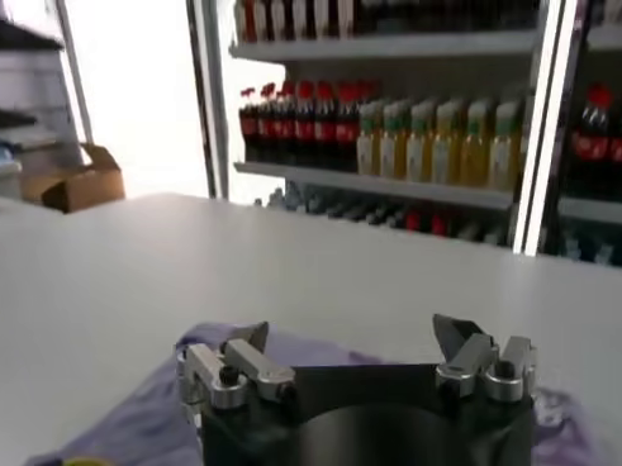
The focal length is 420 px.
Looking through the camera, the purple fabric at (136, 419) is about 27.3 cm away.
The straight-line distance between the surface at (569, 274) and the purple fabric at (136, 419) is 38.7 cm.
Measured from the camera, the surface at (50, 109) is 288.4 cm away.
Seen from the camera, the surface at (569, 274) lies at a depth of 38.8 cm.
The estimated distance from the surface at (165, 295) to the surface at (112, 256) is 12.7 cm.
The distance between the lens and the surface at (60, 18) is 265.3 cm.
